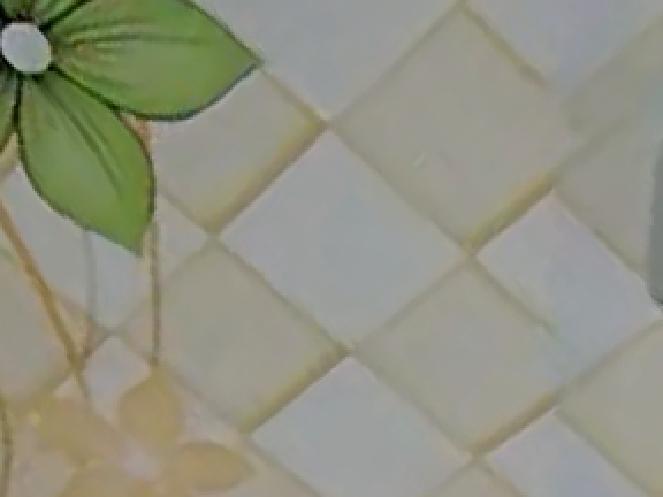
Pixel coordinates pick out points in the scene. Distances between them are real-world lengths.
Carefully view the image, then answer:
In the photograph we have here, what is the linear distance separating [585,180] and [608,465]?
103mm

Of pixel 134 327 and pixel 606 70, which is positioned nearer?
pixel 606 70

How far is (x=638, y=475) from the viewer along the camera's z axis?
0.423 metres

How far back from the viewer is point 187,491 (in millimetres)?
469

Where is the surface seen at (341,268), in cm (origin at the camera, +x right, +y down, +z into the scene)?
(0.3, 0.6, 40.3)

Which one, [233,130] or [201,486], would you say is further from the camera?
[201,486]

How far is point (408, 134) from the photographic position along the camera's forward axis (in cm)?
37.7

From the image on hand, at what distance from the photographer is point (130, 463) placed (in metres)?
0.466

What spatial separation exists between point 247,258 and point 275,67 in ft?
0.200

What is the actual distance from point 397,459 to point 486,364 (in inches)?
1.95

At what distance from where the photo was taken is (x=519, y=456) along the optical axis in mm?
428

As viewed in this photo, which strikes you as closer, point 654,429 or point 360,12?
point 360,12

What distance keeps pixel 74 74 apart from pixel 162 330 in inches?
3.36

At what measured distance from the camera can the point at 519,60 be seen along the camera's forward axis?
0.359m

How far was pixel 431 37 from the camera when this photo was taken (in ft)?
1.183

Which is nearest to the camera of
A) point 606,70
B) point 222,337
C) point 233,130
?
point 606,70

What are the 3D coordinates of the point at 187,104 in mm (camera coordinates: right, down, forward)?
(-39, -39, 390)

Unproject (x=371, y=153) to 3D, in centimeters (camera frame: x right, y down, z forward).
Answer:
(1.1, -2.6, 38.3)

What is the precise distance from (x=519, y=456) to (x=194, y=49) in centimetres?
15.7

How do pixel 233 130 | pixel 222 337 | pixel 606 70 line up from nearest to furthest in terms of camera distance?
pixel 606 70
pixel 233 130
pixel 222 337

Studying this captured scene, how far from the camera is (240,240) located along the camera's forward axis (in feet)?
1.329

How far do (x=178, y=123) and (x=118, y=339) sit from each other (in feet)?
0.272

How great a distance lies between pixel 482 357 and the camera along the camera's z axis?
1.349 ft
